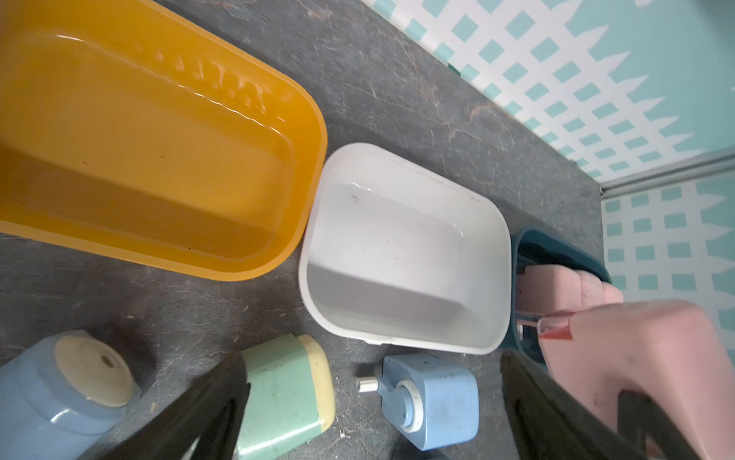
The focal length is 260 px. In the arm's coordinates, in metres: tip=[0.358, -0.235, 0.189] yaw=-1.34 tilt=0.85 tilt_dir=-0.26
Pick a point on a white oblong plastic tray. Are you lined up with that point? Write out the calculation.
White oblong plastic tray: at (404, 264)
Where the gripper would land if lowered vertically: (284, 323)
Gap right in the picture ≈ 0.136 m
Gap up in the picture ≈ 0.058 m
Picture right, in the arm's axes = (cos(yaw), sin(yaw)) = (cos(-1.34), sin(-1.34)) = (0.229, -0.973)
Picture up, in the arm's axes = (-sin(yaw), cos(yaw)) = (0.973, 0.229)
Move = gap right × picture right + gap up × picture up = 0.136 × (0.229, -0.973) + 0.058 × (0.973, 0.229) = (0.088, -0.119) m
Goal = tip + move = (0.358, -0.235) + (0.088, -0.119) = (0.446, -0.354) m
Length of the move = √(0.088² + (-0.119)²) = 0.148 m
Lined up (within 0.02 m)? 0.148 ≥ 0.02, so no
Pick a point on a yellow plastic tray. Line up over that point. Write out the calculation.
Yellow plastic tray: at (164, 142)
Where the gripper would land if lowered vertically: (284, 323)
Gap right in the picture ≈ -0.114 m
Gap up in the picture ≈ 0.145 m
Picture right, in the arm's axes = (cos(yaw), sin(yaw)) = (cos(-1.34), sin(-1.34)) = (0.229, -0.973)
Picture up, in the arm's axes = (-sin(yaw), cos(yaw)) = (0.973, 0.229)
Move = gap right × picture right + gap up × picture up = -0.114 × (0.229, -0.973) + 0.145 × (0.973, 0.229) = (0.115, 0.144) m
Goal = tip + move = (0.358, -0.235) + (0.115, 0.144) = (0.473, -0.091) m
Length of the move = √(0.115² + 0.144²) = 0.184 m
Lined up to begin with (within 0.02 m)? 0.184 ≥ 0.02, so no
